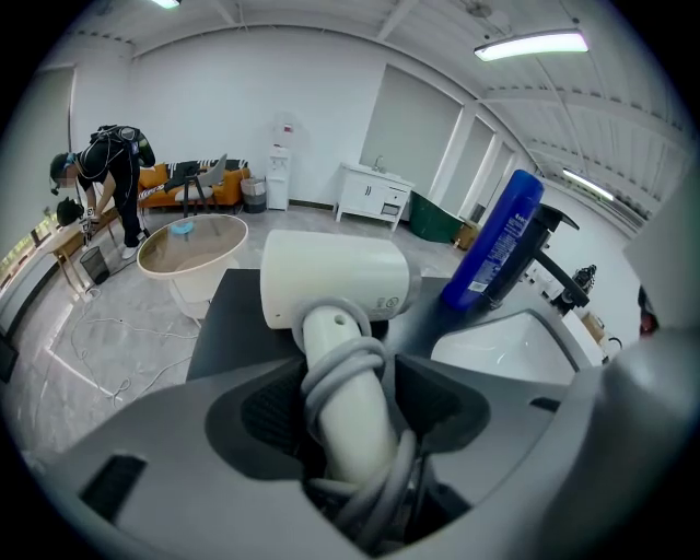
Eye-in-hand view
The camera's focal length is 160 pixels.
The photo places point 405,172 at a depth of 2.39 meters.
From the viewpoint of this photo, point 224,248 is 0.95 meters away.
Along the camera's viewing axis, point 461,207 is 3.02 meters out.
